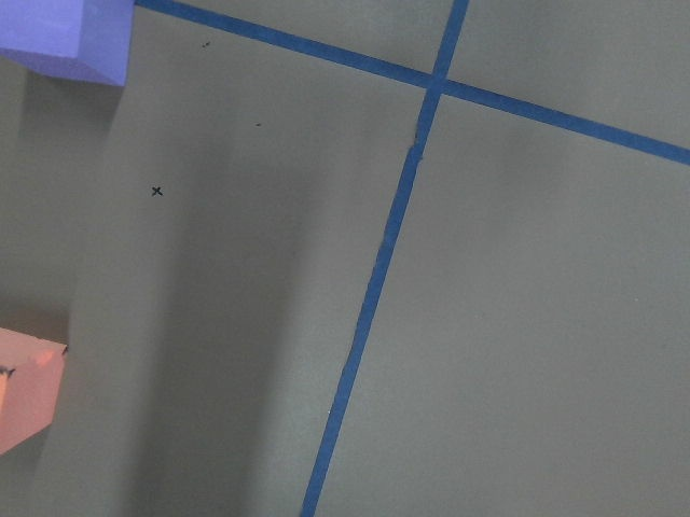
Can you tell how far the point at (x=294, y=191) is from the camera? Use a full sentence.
The point at (x=294, y=191) lies at roughly 34.9 cm from the camera.

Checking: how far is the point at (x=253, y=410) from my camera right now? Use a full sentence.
The point at (x=253, y=410) sits 35.8 cm from the camera.

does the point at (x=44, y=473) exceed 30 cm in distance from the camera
yes

